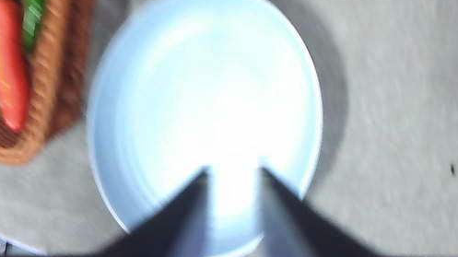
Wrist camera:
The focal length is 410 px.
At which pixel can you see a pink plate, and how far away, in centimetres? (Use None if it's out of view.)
None
